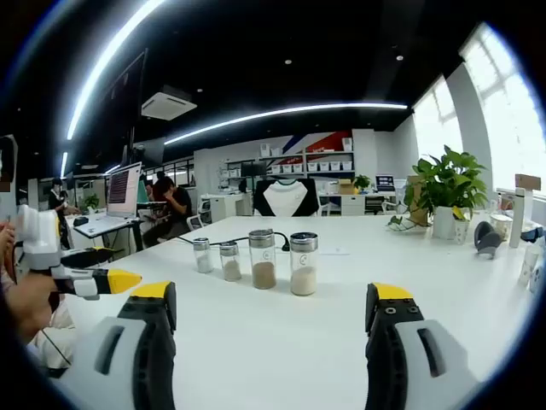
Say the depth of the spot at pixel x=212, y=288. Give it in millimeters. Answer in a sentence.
The spot at pixel x=212, y=288 is at a depth of 357mm.

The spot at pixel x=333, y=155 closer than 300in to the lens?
yes

